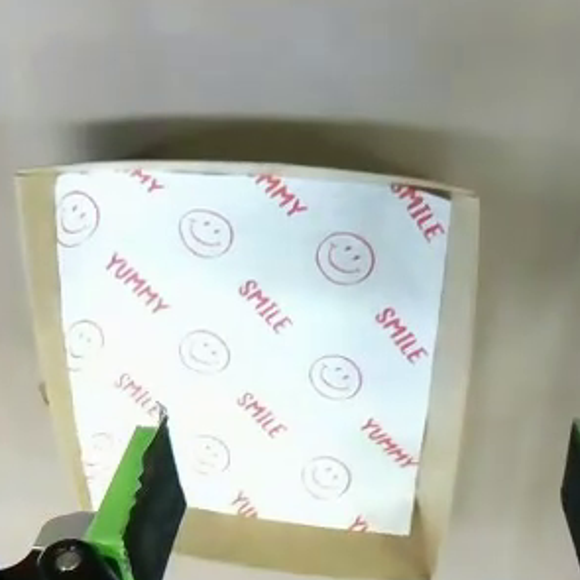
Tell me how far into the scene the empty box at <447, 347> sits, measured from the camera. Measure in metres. 0.223 metres
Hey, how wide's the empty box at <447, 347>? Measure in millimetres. 140 millimetres
